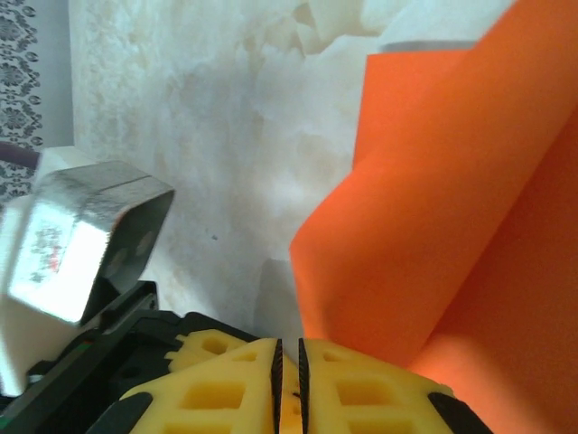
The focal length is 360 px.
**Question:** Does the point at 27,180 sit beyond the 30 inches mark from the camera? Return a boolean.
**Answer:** false

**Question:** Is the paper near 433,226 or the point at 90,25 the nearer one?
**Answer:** the paper near 433,226

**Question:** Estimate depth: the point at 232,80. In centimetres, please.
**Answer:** 17.7 centimetres

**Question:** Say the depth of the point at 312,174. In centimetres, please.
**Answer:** 13.8 centimetres

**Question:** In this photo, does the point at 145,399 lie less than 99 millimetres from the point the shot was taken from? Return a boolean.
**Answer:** true

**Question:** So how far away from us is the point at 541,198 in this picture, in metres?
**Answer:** 0.074 metres

